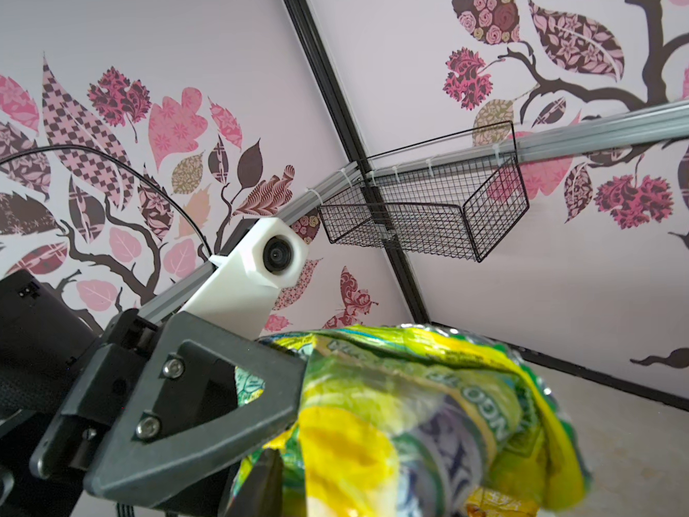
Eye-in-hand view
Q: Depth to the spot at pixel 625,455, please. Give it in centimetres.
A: ~51.5 cm
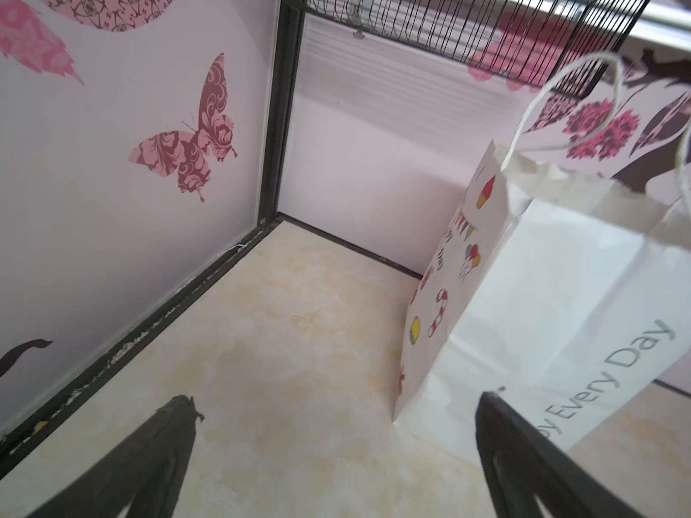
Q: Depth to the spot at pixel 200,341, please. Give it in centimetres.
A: ~34.4 cm
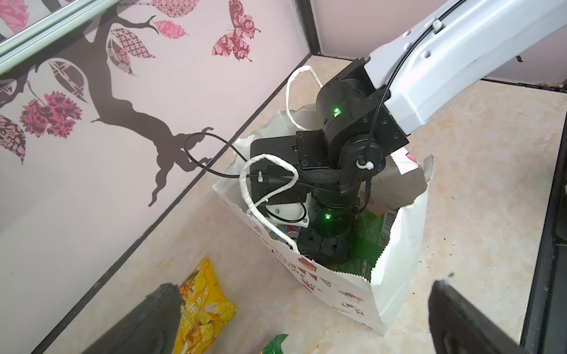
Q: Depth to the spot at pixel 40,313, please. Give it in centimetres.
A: ~60.7 cm
